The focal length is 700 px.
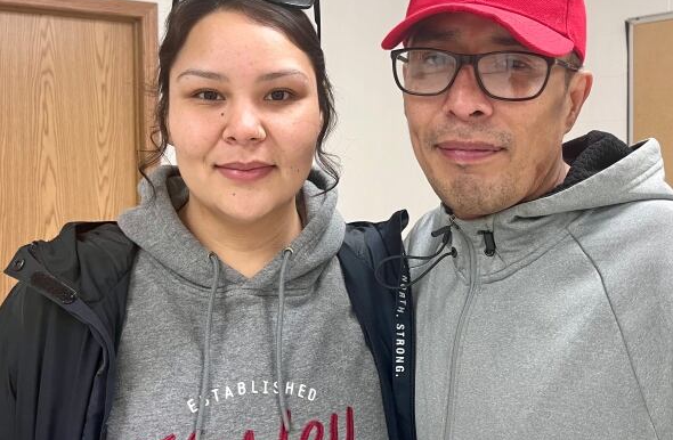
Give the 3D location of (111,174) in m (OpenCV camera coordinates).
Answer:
(-0.86, -0.17, 2.68)

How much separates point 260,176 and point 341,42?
211 centimetres

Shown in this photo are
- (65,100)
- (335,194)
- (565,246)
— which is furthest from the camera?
(65,100)

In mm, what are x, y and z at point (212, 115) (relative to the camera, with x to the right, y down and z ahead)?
(-199, -168, 1122)

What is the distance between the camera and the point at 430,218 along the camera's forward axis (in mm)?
1387

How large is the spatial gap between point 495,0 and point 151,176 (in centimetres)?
68

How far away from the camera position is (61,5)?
2.44 metres

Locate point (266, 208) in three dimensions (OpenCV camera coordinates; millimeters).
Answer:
(-115, -20, 1147)

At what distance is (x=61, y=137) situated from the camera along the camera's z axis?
101 inches

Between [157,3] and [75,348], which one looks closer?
[75,348]

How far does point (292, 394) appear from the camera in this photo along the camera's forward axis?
1.10 m

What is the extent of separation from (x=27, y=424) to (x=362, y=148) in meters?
2.34

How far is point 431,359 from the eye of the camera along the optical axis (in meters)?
1.11

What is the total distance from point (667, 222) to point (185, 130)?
0.73 metres

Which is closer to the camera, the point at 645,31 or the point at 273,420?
the point at 273,420

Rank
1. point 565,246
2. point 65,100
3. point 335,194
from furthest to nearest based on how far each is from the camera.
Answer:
point 65,100, point 335,194, point 565,246

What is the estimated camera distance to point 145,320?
1118 mm

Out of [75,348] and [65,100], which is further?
[65,100]

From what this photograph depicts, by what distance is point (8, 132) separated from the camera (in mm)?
2457

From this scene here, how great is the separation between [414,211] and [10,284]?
5.96 ft

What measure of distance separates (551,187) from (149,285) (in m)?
0.67

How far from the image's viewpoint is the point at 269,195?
1148 millimetres

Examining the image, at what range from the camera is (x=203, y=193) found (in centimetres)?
115
